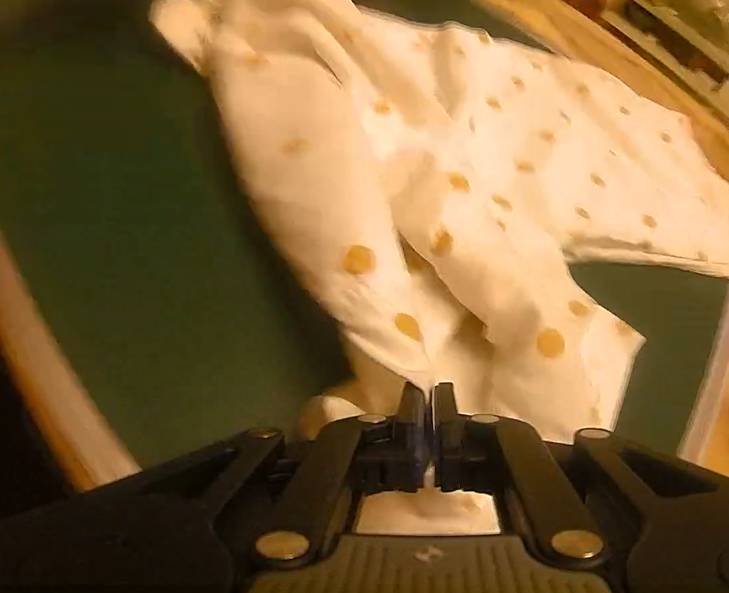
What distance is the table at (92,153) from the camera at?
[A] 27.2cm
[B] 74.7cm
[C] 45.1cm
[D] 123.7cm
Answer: A
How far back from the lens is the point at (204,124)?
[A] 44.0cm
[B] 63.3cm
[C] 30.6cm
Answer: C
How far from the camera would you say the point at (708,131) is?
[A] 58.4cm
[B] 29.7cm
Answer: A
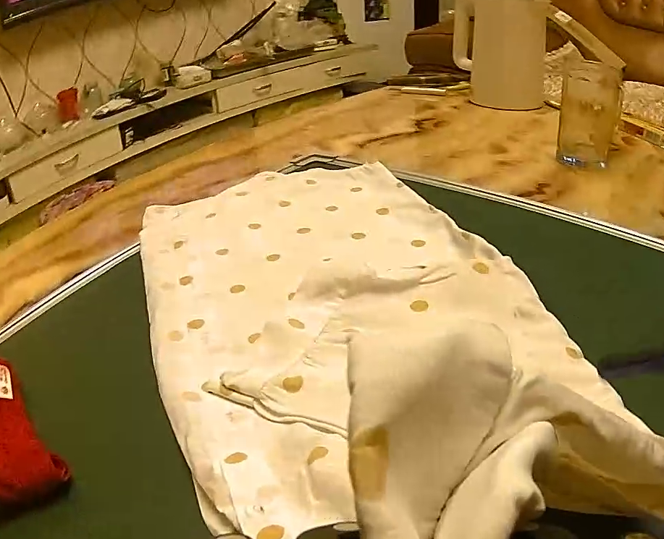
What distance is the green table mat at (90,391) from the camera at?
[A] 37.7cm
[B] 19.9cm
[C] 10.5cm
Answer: A
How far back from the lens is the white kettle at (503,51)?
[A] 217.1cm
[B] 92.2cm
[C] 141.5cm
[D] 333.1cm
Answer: B
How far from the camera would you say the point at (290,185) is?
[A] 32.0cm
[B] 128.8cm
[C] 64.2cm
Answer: C
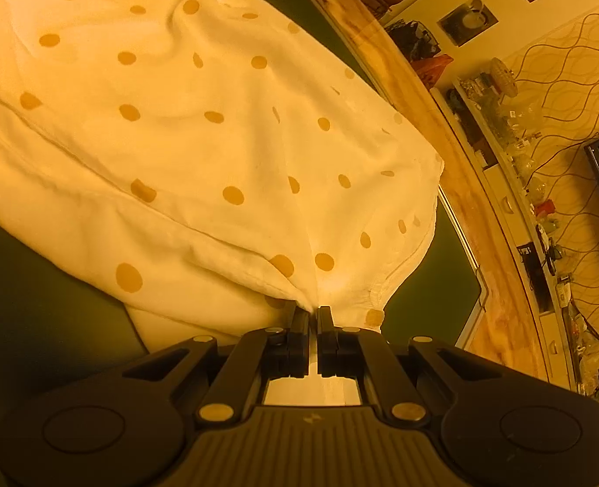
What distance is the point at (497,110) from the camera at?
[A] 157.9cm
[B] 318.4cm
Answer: A
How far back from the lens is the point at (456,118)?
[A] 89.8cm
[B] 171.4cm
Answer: B
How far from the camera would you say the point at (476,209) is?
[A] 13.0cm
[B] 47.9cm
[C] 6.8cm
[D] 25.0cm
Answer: B
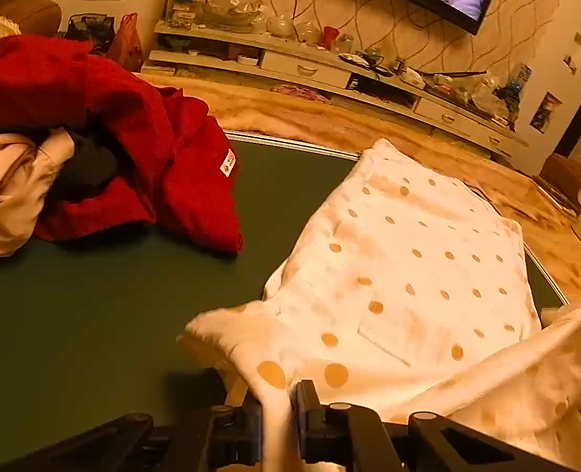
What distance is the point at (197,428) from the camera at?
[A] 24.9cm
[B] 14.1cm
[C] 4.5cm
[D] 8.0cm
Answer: D
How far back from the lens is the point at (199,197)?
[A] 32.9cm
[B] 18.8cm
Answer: A
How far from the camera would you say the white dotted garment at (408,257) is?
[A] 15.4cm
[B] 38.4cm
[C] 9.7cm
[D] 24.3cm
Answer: B
